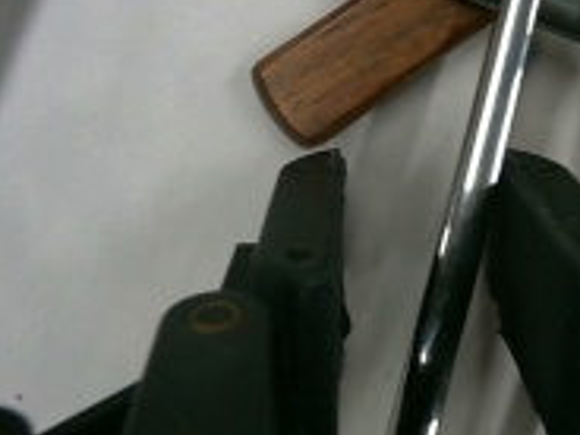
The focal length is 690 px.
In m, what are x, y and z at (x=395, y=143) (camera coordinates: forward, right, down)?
(0.114, 0.018, -0.013)

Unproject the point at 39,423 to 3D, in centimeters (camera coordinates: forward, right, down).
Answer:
(12.0, -4.1, 3.4)

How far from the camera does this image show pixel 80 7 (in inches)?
4.51

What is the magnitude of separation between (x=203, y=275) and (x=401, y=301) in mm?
33

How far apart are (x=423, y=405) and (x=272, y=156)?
4.8cm

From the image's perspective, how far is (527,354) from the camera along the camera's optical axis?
8.0 cm

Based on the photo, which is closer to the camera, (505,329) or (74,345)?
(505,329)

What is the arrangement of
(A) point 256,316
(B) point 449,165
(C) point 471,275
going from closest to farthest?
(A) point 256,316 < (C) point 471,275 < (B) point 449,165

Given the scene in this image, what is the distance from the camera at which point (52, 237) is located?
0.118 metres

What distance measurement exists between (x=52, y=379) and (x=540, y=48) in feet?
0.323

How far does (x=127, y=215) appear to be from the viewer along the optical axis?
0.384ft

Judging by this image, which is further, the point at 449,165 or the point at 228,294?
the point at 449,165

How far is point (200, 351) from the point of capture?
0.064m

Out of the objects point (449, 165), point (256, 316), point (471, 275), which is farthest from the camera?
point (449, 165)

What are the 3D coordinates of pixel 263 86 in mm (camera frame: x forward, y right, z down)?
(105, -4, -20)

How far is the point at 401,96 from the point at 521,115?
21 millimetres

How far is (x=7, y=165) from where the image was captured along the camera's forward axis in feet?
0.385

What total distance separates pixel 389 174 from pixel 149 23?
0.155 feet

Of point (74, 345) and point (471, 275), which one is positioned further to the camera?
point (74, 345)

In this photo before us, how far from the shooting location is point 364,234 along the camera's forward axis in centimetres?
11.5

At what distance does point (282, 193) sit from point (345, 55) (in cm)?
2.9

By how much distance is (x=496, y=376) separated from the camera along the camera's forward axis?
11.6cm

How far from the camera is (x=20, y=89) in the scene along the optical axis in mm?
116
